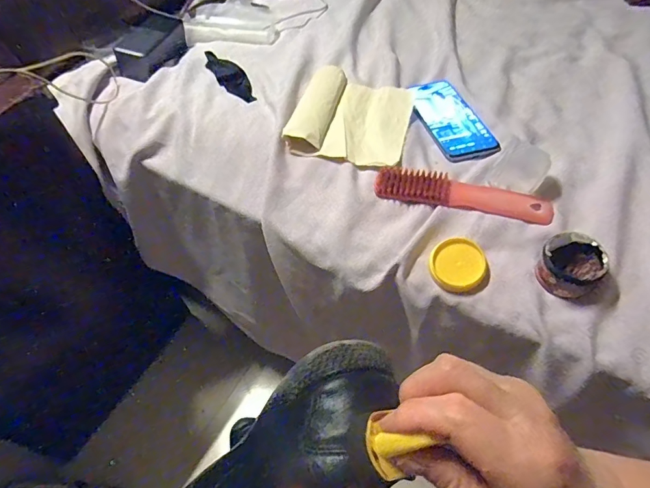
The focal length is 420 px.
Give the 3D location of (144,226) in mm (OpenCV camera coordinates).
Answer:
(-277, -27, 635)

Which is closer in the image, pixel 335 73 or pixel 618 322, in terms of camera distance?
pixel 618 322

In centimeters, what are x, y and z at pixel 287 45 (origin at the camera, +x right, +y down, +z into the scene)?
(-6.2, -32.7, 68.5)

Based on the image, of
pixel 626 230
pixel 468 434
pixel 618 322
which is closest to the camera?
pixel 468 434

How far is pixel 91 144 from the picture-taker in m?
0.595

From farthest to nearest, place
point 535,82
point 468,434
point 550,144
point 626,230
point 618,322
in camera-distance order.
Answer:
1. point 535,82
2. point 550,144
3. point 626,230
4. point 618,322
5. point 468,434

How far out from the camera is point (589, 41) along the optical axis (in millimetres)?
684

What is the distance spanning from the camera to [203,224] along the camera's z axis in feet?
1.920

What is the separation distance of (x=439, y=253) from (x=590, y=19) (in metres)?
0.595

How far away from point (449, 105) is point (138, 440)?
0.771m

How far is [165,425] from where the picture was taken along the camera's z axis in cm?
79.3

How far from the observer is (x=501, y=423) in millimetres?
189

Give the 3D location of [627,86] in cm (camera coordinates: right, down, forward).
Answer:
(41.8, -21.8, 57.5)

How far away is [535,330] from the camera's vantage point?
0.399 metres

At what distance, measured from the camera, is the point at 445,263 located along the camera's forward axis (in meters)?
0.433

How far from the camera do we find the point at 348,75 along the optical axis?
2.056 ft

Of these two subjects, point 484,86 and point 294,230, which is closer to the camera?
point 294,230

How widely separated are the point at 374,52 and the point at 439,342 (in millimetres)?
463

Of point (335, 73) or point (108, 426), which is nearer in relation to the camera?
point (335, 73)

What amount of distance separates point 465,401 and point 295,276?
1.151ft

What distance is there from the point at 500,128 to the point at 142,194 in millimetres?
494

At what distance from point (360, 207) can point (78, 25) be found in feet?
1.767

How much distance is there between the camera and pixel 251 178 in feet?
1.686
